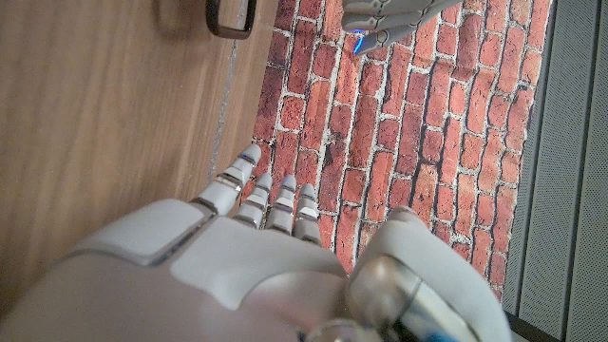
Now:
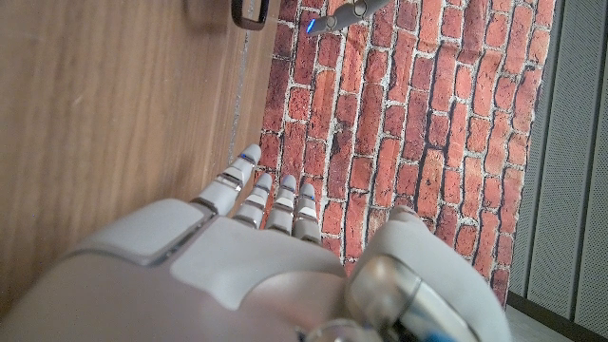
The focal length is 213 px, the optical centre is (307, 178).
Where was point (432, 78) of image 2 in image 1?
[427, 93]
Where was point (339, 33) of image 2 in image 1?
[335, 45]
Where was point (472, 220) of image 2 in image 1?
[465, 238]
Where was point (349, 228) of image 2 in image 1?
[339, 242]
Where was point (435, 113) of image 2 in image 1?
[429, 128]
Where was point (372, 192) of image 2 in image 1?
[365, 205]
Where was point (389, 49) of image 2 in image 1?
[384, 63]
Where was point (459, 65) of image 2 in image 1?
[453, 81]
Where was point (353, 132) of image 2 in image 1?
[347, 144]
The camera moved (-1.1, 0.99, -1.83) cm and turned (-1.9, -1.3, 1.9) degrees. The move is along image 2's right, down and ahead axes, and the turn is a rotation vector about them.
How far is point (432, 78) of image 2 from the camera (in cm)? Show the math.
Match in image 1: (427, 93)
Lens distortion: small, but non-square pixels can throw off triangulation
Depth by eye ≈ 62.6 cm
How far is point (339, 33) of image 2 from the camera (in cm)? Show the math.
Match in image 1: (335, 45)
Lens distortion: small, but non-square pixels can throw off triangulation
Depth by eye ≈ 60.2 cm
